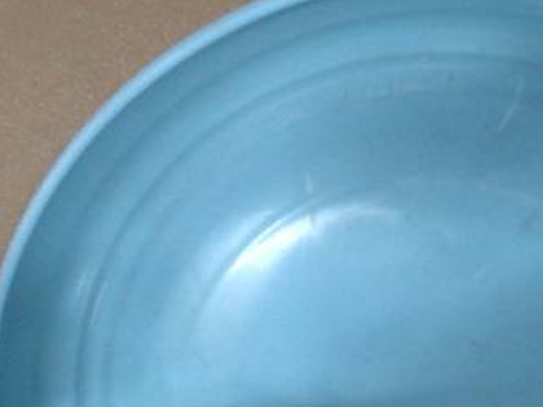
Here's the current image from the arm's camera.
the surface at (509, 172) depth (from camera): 14.0 cm
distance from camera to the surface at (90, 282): 14.8 cm
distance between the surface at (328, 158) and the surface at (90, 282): 6.1 cm
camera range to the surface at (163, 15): 15.3 cm
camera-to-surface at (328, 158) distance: 14.4 cm
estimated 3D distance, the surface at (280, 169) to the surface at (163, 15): 4.5 cm
